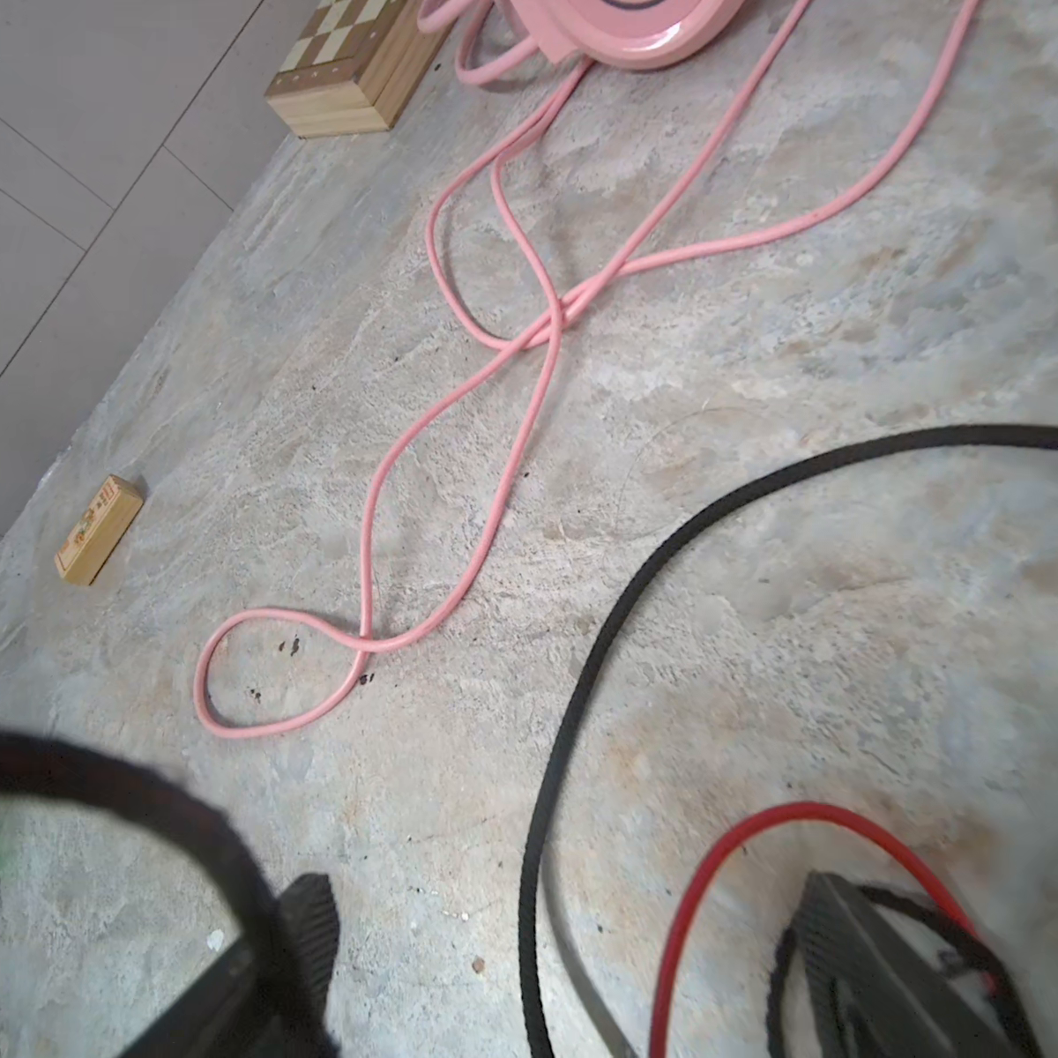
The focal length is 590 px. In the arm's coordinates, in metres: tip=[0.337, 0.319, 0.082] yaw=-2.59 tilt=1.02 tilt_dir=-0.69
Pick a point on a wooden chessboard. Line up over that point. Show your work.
Wooden chessboard: pixel (352, 63)
Going straight down, the gripper lands at: (681, 901)
Gap right in the picture ~ -0.141 m
Gap up in the picture ~ 0.410 m
Picture right, in the arm's axes = (cos(yaw), sin(yaw)) = (cos(-2.59), sin(-2.59)) = (-0.852, -0.524)
Picture up, in the arm's axes = (-sin(yaw), cos(yaw)) = (0.524, -0.852)
Move = gap right * picture right + gap up * picture up = -0.141 * (-0.852, -0.524) + 0.410 * (0.524, -0.852) = (0.335, -0.275) m
Goal = tip + move = (0.337, 0.319) + (0.335, -0.275) = (0.672, 0.044) m
Length of the move = sqrt(0.335**2 + (-0.275)**2) = 0.433 m
Lined up to begin with (within 0.02 m)? 0.433 >= 0.02, so no
